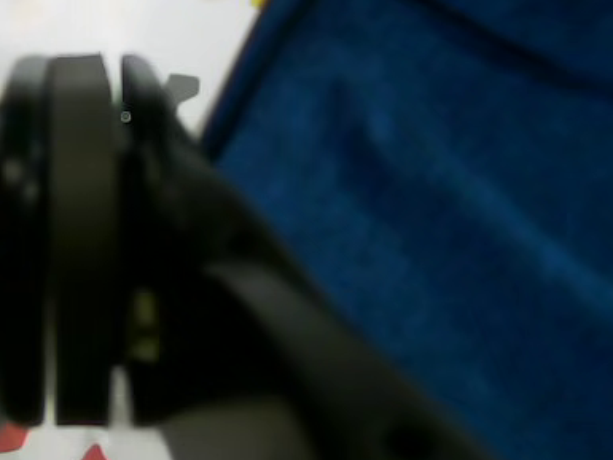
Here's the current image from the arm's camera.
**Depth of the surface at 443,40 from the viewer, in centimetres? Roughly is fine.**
19 cm

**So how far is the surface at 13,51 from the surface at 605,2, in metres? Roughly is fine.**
0.12 m

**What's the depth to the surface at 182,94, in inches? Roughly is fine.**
7 in

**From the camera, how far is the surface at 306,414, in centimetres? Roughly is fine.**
7 cm

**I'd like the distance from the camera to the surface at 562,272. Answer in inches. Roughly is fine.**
8 in

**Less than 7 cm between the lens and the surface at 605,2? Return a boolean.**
false

